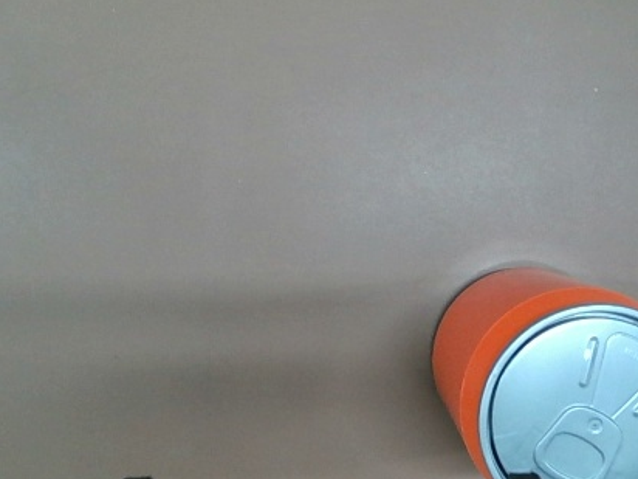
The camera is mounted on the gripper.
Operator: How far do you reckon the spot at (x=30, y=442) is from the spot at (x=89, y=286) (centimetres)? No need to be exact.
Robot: 18 cm
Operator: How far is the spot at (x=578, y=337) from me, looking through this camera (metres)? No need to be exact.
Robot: 0.40 m
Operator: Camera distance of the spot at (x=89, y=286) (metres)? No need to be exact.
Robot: 0.63 m
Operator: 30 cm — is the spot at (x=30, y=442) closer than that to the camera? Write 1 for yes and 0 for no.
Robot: 0
